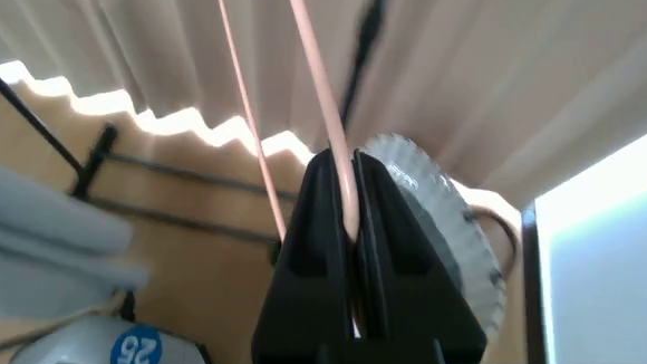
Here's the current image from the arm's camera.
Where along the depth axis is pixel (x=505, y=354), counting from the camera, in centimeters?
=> 108.3cm
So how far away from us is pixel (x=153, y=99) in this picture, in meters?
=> 1.151m
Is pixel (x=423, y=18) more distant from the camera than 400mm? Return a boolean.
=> true
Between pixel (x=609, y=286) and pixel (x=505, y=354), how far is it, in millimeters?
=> 351mm
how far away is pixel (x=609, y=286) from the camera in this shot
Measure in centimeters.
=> 92.7cm
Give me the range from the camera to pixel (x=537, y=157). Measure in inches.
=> 43.6in
